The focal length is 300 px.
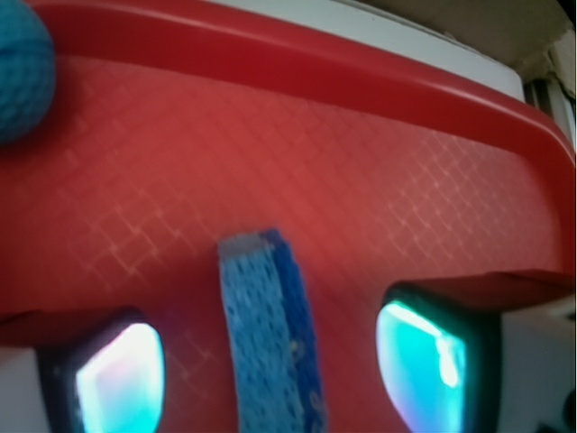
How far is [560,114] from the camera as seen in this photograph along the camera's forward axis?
0.488 feet
